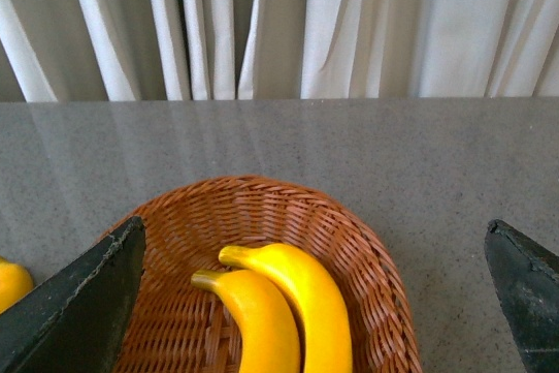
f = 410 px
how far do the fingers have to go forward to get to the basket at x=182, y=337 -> Around 0.12 m.
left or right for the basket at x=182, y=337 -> Left.
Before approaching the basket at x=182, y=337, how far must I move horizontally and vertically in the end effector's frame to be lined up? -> Left 0.09 m and down 0.22 m.
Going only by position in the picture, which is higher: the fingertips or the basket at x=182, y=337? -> The fingertips.
